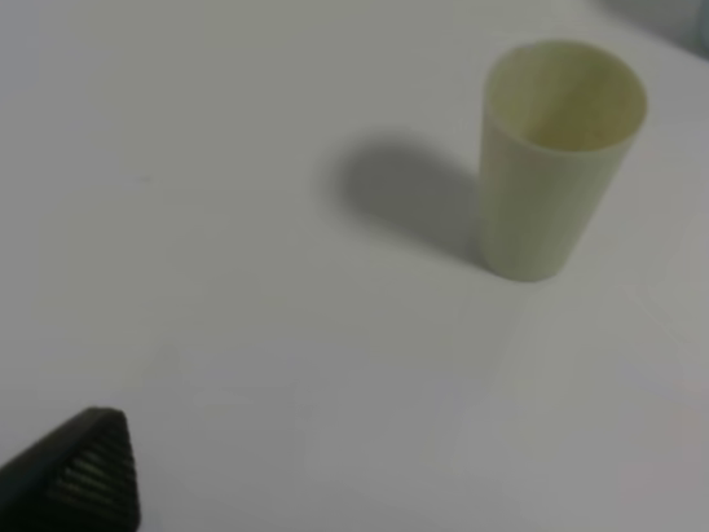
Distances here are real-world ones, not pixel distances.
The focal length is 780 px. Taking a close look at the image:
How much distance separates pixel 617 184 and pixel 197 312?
22.0cm

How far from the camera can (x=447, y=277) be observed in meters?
0.367

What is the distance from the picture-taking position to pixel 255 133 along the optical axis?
0.422 meters

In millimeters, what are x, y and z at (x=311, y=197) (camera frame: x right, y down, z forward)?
(-22, -35, 396)

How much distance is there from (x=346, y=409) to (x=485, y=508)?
69 mm

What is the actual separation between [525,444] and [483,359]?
0.042m

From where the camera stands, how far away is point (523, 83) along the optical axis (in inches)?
11.93

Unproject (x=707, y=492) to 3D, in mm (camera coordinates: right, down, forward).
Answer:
(139, 89, 306)

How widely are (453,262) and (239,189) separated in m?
0.114

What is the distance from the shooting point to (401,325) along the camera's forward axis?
0.351 m

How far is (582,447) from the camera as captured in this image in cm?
31.7

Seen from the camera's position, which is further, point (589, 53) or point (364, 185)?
point (364, 185)

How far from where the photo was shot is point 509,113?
31.1 cm

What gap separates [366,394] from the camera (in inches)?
13.03

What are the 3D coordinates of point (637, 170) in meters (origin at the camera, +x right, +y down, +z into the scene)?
(0.147, -0.050, 0.407)

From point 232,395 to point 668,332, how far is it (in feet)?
0.637

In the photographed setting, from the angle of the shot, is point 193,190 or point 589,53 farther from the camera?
point 193,190

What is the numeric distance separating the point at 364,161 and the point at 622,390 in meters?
0.172

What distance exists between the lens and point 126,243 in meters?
0.378

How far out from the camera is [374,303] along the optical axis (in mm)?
358
